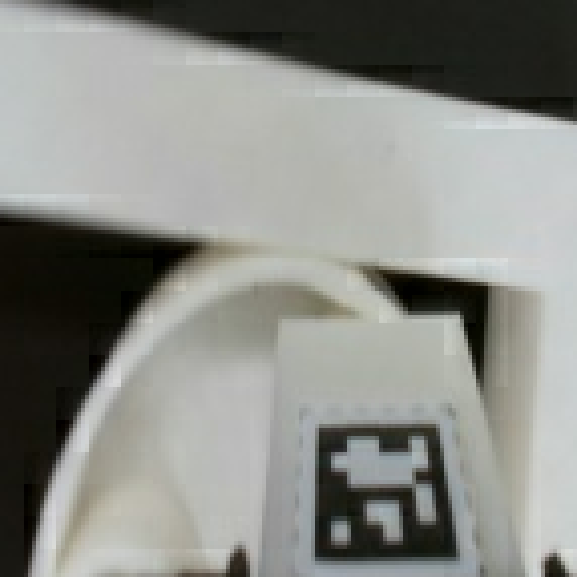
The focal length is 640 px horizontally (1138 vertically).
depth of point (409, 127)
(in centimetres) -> about 12.5 cm
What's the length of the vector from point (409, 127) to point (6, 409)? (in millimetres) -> about 99 mm
